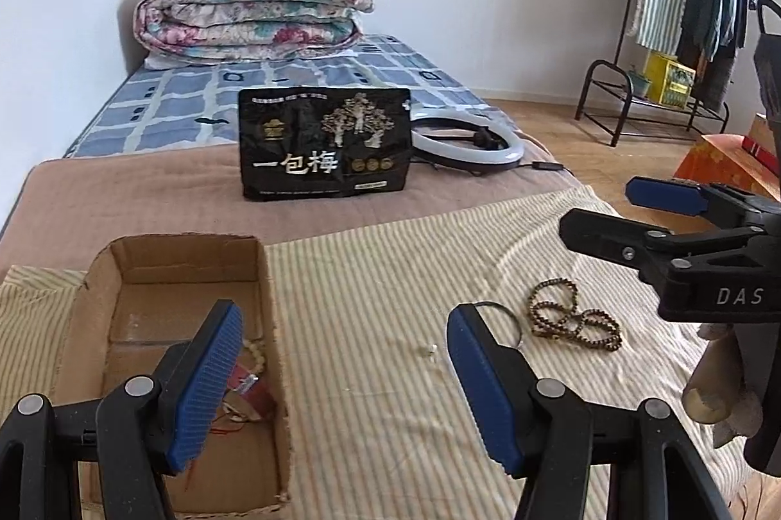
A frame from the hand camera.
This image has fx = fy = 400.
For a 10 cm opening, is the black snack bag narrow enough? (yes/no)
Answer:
no
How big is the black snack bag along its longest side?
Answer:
about 23.2 cm
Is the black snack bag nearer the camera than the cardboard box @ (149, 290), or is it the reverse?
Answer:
the cardboard box
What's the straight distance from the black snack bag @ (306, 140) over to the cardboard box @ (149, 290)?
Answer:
about 27.3 cm
